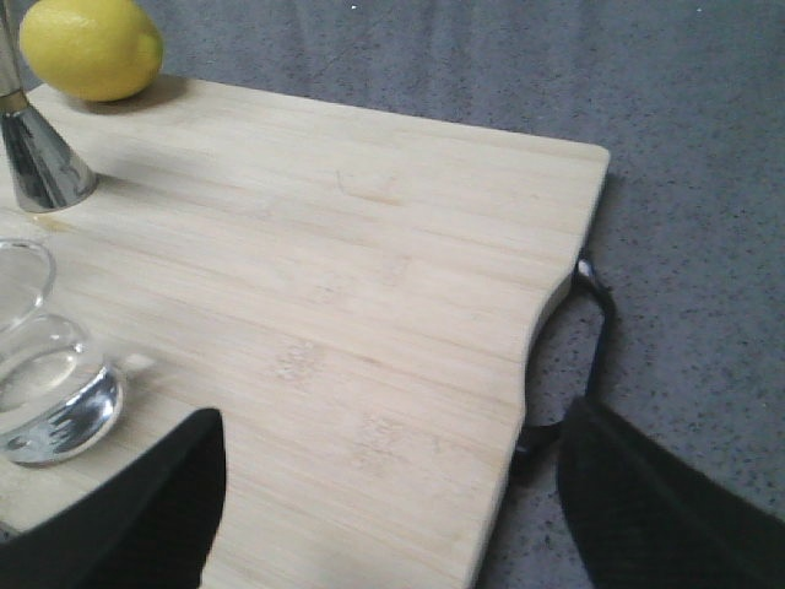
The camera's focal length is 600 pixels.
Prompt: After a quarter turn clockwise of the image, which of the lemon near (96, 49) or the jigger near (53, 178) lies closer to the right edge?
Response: the lemon

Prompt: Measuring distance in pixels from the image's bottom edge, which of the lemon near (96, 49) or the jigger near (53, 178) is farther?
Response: the lemon

